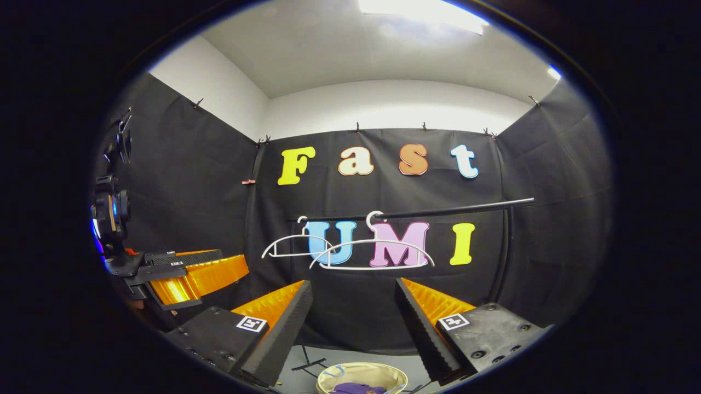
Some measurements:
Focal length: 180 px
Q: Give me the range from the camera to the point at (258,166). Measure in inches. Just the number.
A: 46.7
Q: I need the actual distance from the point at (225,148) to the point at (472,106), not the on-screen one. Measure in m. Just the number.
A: 2.559
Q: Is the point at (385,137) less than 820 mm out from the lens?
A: No
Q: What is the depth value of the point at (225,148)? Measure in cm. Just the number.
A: 96.8
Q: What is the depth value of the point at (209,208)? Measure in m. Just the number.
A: 0.833
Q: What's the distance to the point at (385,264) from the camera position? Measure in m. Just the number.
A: 0.907
